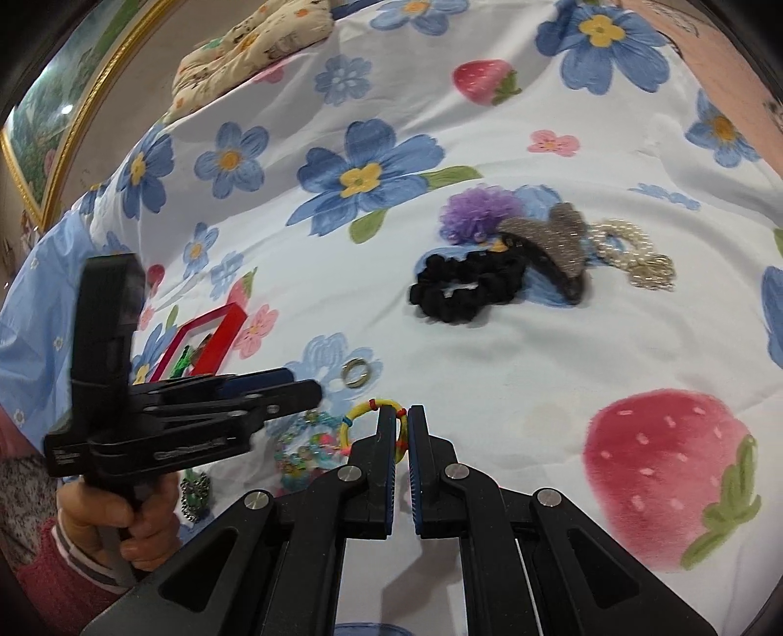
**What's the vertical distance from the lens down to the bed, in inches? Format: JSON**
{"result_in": 6.3}

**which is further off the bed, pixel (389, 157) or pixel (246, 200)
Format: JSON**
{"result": "pixel (246, 200)"}

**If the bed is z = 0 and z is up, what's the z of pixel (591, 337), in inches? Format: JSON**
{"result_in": 0.0}

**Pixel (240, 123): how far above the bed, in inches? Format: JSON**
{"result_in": 9.2}

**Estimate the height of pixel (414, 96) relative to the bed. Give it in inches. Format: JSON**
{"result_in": 4.3}

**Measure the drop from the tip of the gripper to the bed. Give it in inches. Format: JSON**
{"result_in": 1.9}

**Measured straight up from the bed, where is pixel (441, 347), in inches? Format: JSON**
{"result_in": 0.0}

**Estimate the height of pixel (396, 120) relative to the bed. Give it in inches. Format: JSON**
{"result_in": 3.0}

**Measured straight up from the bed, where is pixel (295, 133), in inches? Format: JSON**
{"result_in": 5.7}

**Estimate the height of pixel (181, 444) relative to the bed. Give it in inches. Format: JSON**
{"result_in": 4.0}

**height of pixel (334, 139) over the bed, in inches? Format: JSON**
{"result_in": 3.7}

